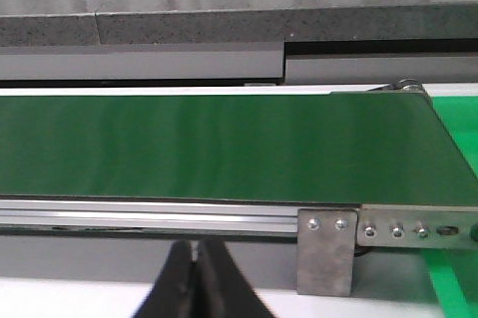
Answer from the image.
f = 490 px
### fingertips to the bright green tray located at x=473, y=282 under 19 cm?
No.

